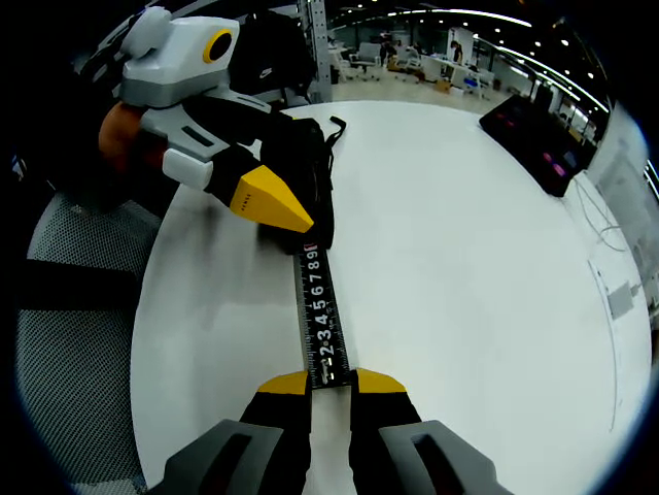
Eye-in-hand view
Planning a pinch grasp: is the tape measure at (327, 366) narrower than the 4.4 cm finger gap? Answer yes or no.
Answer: yes
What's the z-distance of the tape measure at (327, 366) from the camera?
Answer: Roughly 10.7 cm from the viewpoint.
